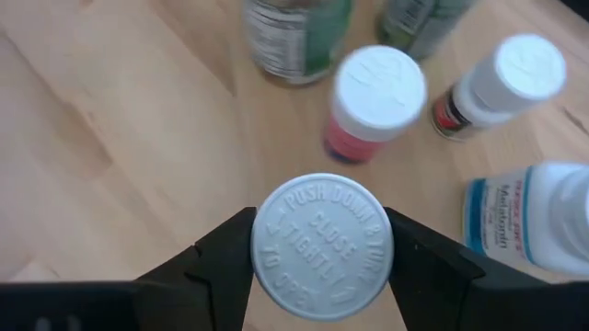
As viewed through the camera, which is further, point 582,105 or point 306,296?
point 582,105

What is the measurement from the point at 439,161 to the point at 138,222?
22.8cm

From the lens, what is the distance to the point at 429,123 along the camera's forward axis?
0.203m

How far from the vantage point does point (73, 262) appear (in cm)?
23.0

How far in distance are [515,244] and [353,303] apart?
106mm

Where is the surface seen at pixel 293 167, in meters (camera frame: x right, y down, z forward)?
(0.000, 0.000, 0.197)

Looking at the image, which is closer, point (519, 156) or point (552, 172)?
point (552, 172)

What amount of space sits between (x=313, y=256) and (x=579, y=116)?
0.965ft

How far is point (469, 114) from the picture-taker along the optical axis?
169 mm

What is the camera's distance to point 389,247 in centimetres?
8.9

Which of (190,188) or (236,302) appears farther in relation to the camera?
(190,188)

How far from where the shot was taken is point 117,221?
23.5cm

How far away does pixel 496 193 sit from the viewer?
0.161 m

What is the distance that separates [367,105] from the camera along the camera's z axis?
0.402 ft

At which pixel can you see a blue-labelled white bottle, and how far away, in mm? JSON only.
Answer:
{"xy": [533, 219], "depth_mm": 132}

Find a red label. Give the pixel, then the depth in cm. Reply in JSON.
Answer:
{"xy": [446, 114], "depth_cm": 18.5}

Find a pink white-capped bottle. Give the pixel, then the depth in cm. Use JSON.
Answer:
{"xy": [374, 104], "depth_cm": 12.2}

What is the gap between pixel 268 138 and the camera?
201 mm

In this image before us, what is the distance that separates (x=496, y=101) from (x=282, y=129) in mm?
123

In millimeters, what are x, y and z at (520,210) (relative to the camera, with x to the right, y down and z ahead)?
(108, 20, 140)
